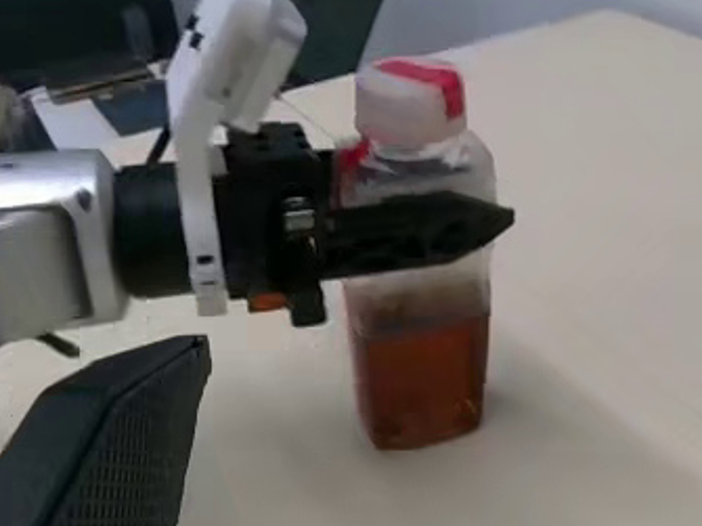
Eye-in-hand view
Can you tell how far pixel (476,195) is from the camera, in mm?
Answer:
300
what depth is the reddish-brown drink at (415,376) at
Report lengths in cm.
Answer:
33.7
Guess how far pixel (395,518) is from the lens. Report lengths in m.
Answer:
0.336
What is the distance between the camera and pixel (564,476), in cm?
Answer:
34.4
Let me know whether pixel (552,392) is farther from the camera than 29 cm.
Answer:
yes
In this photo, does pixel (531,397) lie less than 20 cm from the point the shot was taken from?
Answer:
no
